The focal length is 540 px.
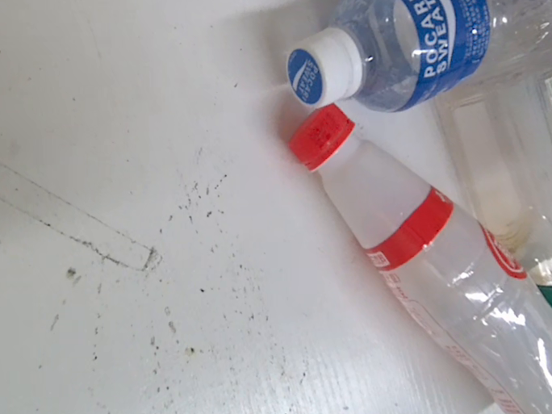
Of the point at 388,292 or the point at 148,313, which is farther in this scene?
the point at 388,292

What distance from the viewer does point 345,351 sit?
282 mm

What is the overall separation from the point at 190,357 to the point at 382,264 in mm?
100

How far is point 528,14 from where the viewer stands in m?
0.28

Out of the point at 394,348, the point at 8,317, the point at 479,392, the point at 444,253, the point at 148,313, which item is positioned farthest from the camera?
the point at 479,392

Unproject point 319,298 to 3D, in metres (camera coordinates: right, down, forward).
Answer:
(0.020, 0.042, 0.277)

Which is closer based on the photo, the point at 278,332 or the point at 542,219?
the point at 278,332

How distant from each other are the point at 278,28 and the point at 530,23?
128mm

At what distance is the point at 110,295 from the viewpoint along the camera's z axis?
8.90 inches

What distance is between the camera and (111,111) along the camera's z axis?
232 mm

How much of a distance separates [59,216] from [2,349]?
5.3 cm

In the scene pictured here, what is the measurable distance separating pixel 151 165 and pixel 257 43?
8.2 cm

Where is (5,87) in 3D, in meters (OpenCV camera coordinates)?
(-0.113, -0.046, 0.211)

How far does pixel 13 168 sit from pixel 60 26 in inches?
2.44

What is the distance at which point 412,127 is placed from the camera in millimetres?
317

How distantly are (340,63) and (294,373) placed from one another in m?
0.14

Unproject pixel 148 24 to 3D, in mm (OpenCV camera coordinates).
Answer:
(-60, -80, 243)

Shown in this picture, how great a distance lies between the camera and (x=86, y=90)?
0.744 feet

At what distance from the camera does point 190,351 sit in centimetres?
24.2

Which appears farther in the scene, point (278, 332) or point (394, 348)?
point (394, 348)

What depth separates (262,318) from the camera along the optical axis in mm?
261

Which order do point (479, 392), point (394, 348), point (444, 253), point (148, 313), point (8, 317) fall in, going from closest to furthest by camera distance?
point (8, 317) → point (148, 313) → point (444, 253) → point (394, 348) → point (479, 392)

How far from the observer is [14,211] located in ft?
0.69
